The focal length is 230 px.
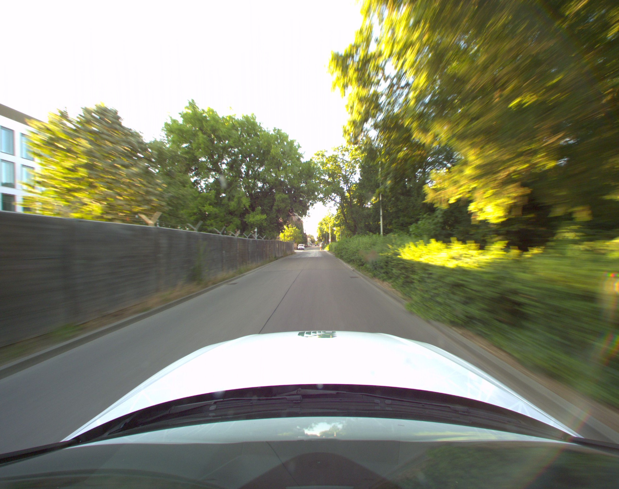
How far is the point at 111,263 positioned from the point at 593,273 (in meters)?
8.05

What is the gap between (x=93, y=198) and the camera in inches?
336

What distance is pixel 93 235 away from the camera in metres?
4.88

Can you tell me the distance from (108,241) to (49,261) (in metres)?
1.20

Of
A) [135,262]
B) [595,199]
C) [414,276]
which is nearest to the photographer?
[595,199]

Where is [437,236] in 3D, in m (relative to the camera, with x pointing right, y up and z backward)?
(5.60, 0.30, -10.53)

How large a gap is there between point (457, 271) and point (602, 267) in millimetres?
1906

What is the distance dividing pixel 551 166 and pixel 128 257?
8729 mm

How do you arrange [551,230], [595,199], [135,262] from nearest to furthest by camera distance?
[595,199] → [135,262] → [551,230]

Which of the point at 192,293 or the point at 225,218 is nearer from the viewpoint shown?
the point at 192,293

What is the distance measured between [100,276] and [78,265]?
513mm

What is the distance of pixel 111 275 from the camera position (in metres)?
5.38

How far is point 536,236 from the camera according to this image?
7486 millimetres

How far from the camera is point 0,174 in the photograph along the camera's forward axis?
26.2 meters

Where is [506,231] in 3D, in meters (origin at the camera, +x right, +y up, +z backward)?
(6.17, 0.35, -7.42)

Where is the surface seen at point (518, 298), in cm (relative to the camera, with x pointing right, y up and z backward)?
(267, -71, -302)

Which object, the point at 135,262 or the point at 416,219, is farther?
the point at 416,219

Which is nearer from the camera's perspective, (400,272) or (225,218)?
(400,272)

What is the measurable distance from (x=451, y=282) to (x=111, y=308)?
714cm

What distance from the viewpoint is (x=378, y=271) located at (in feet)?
31.7

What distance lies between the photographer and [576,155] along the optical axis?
11.1 ft

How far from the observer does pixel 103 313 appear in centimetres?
506

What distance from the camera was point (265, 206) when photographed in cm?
2537
